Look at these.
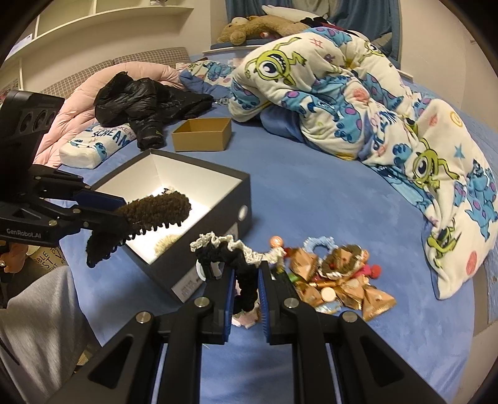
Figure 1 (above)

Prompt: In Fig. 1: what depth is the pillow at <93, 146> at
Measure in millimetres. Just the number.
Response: 609

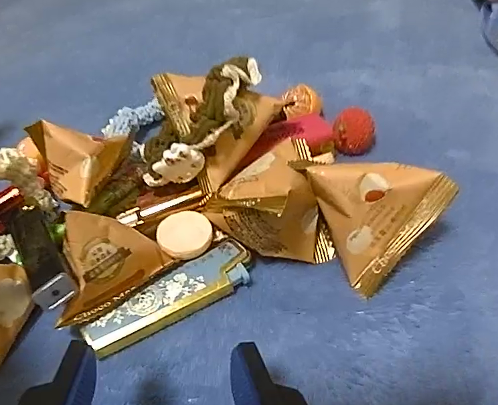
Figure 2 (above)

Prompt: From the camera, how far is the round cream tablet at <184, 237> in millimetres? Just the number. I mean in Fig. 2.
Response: 176

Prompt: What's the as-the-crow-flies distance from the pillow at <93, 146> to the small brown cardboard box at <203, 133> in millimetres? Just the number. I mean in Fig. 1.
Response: 523

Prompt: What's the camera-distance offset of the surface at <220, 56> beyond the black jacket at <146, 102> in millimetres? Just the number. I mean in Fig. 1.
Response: 467

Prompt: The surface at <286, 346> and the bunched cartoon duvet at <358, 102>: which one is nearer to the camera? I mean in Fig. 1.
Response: surface at <286, 346>

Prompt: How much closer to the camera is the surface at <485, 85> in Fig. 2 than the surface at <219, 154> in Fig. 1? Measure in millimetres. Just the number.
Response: 388

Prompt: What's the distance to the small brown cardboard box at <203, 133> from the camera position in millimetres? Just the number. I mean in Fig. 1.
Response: 620

